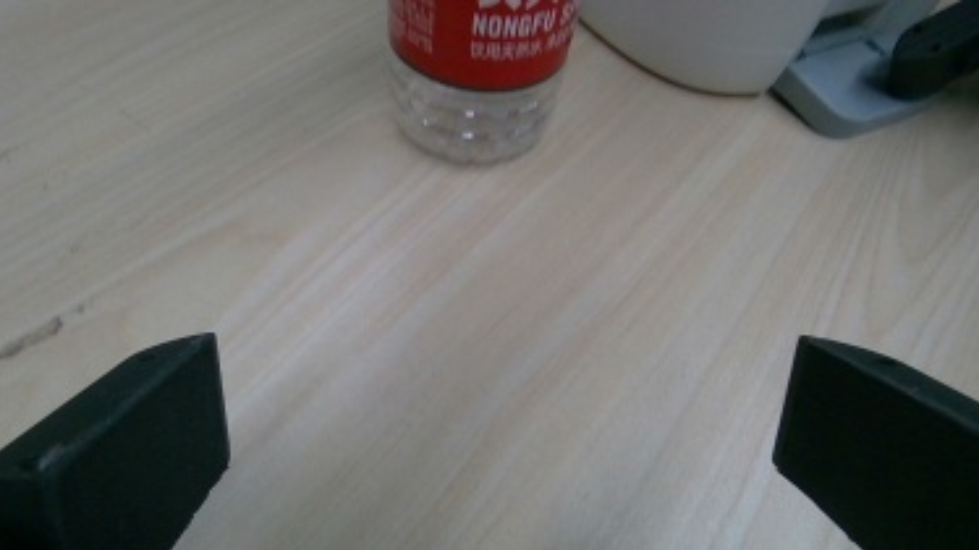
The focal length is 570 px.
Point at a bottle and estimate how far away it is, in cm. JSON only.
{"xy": [480, 48], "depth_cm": 16.9}
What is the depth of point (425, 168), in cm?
21.3
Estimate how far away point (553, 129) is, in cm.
22.9
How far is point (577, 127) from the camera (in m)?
0.230
